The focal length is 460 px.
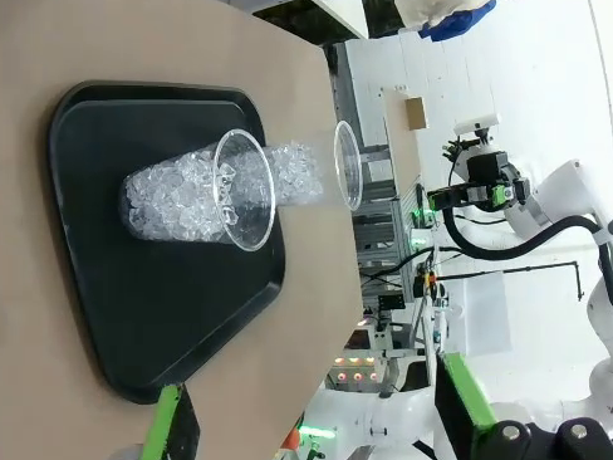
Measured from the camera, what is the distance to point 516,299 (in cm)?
385.0

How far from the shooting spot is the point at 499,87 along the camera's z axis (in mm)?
3512

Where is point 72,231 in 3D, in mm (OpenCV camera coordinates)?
(-173, 1, 307)

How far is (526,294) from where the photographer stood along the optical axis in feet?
12.48

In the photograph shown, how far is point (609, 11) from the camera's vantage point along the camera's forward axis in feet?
9.50

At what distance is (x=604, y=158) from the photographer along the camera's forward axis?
325.5 cm

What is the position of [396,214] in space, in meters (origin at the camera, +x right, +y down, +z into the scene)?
(0.487, -0.085, 2.439)

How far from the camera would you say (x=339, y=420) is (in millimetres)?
863

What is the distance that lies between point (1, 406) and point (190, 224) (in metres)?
0.19

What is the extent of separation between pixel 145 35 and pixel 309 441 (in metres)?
0.80

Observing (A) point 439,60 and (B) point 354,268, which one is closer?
(B) point 354,268

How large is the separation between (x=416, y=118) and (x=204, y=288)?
2572mm

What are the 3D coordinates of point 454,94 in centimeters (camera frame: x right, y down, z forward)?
(127.7, -117.1, 369.2)

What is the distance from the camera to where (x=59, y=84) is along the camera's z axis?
0.30m

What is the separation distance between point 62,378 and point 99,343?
0.133 ft

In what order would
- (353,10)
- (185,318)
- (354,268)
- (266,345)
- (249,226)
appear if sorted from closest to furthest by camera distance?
(249,226)
(185,318)
(266,345)
(354,268)
(353,10)

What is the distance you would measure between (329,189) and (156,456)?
1.145 feet

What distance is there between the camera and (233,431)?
0.48 m

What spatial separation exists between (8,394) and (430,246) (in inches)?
103.14

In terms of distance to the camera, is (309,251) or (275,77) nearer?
(275,77)

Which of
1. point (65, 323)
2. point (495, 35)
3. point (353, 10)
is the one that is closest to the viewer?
point (65, 323)

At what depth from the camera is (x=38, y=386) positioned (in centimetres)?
26.1
